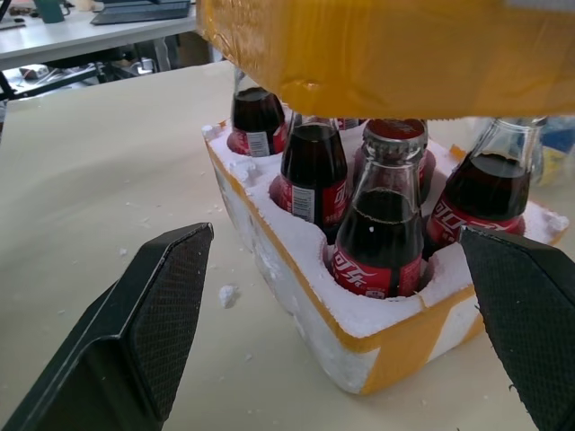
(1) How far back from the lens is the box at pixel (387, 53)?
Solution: 2.8 inches
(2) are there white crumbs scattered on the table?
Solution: Yes, a few bits.
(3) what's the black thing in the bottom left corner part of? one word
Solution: Gripper
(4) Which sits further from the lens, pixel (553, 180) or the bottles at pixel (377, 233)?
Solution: Pixel (553, 180)
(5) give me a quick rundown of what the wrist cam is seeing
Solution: A white foam box with yellow-orange tape sits on a pale table, holding several glass bottles of dark liquid with red labels. A yellow-taped piece hangs over the top of the view, and two black gripper fingers show at the lower left and right. There are small white crumbs on the table and another desk in the background.
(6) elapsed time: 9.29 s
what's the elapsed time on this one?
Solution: The elapsed time is 9.29 s.
